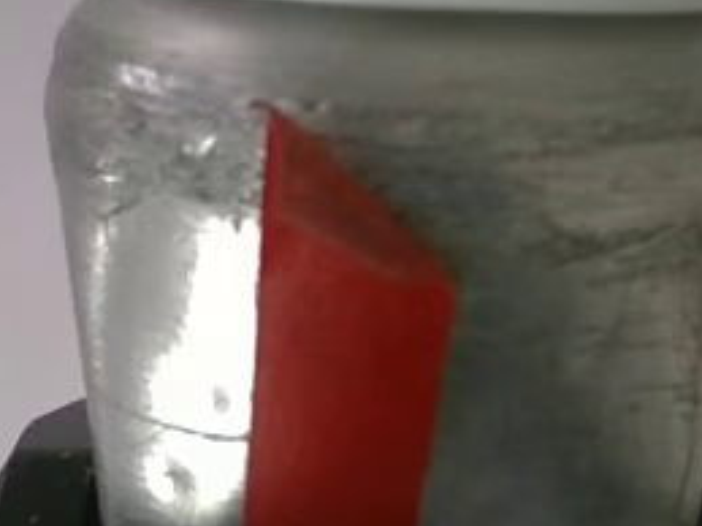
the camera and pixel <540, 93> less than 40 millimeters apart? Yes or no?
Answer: No
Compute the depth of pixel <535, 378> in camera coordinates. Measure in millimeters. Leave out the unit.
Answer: 58
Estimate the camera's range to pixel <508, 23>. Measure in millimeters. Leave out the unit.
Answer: 58
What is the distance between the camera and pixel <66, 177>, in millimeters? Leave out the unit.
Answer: 64
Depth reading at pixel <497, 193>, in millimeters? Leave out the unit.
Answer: 56
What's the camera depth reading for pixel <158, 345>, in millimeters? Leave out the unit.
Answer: 60
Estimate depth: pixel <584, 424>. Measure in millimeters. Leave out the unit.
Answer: 60
